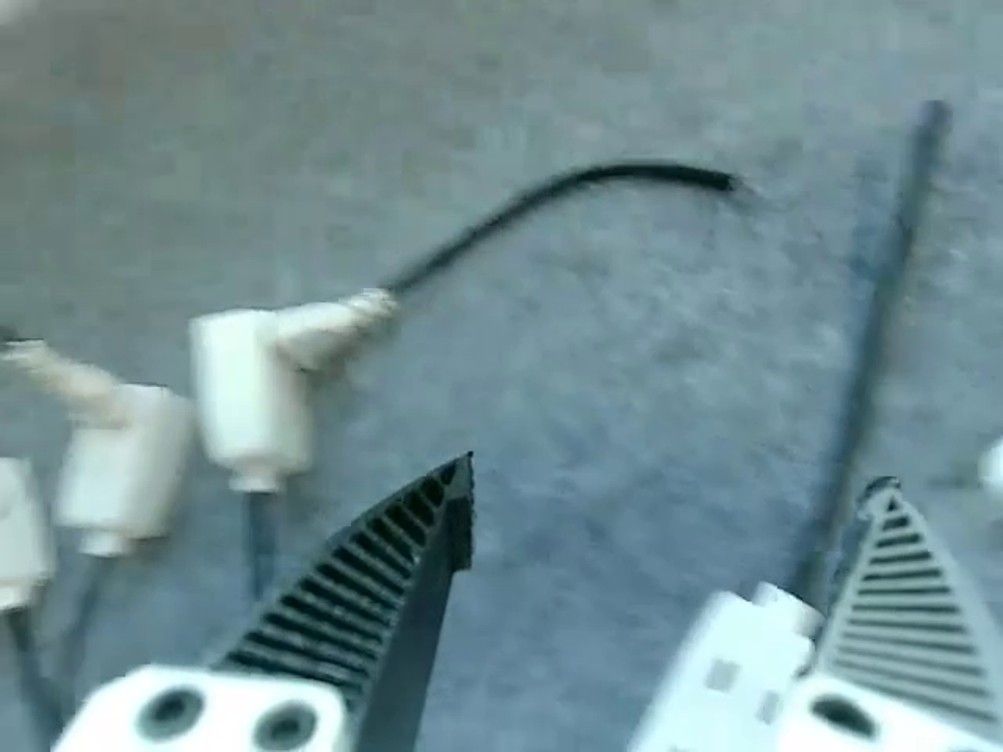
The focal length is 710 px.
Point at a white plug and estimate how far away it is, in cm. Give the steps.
Location: (253, 356)
Edge pixels: (289, 308), (311, 463)
Size in the image = sqrt((311 - 289)**2 + (463 - 308)**2) = 157 px
Real size ~ 5.5 cm
Distance from the camera = focal length * real size / size in the image = 710 * 5.5 / 157 = 24.9 cm
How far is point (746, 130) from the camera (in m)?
0.245
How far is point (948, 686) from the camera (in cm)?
7.7
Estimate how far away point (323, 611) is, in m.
0.093
